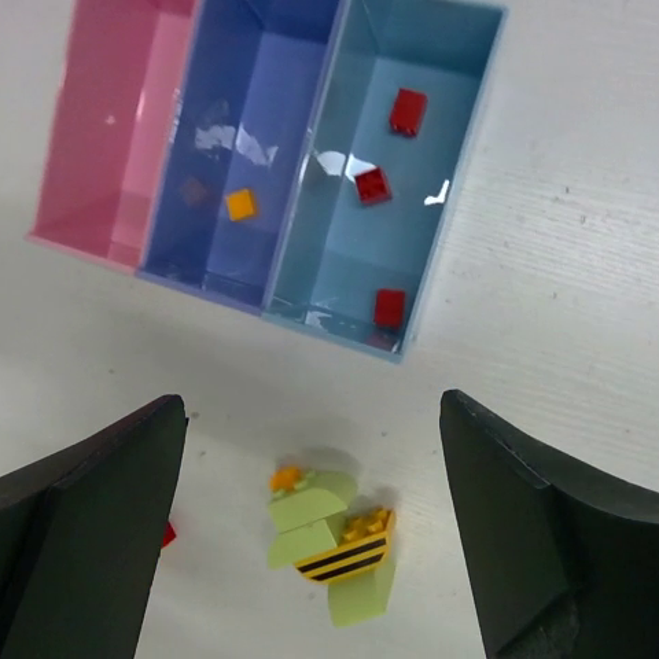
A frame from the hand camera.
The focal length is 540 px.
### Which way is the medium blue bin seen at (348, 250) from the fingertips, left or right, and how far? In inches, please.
0.7 in to the right

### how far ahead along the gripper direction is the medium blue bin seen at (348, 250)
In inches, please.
6.7 in

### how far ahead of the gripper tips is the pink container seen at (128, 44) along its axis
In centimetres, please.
26.8 cm

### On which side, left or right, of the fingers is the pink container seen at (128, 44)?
left

